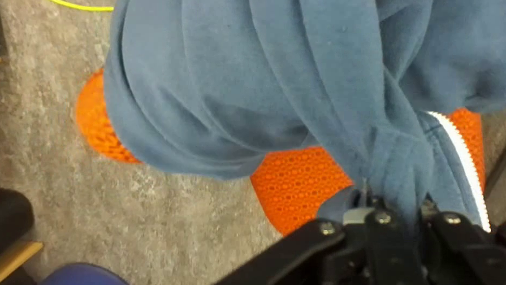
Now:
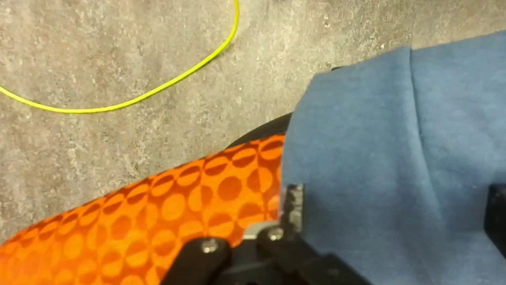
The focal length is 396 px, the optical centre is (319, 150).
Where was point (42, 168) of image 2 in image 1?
[74, 62]
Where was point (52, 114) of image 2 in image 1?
[77, 11]
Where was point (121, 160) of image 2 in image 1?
hidden
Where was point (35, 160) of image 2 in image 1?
[66, 54]
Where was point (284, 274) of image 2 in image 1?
on the gripper
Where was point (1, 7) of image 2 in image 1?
out of view
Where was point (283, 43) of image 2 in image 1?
out of view
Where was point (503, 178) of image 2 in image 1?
moved
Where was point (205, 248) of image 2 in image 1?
on the gripper
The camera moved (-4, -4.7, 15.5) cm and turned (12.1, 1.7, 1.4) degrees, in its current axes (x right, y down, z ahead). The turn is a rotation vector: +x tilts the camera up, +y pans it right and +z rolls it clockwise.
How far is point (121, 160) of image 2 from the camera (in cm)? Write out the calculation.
In image 1: hidden, so can't triangulate
Estimated depth: about 120.7 cm
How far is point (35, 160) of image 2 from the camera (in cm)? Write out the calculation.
In image 1: (66, 54)
Lens distortion: small
With the camera's turn undone = (66, 54) rotated by (-12.1, -1.7, -1.4) degrees = (55, 145)
Parallax in x = 55 - 35 = 20 px
Pixels from centre = 55 - 319 = -264 px
Depth = (focal length * move right - pixels from centre * move ahead) / parallax = (396 * (-4) - (-264) * 15.5) / 20 = (-1584 - (-4092)) / 20 = 2508 / 20 = 125.4 cm
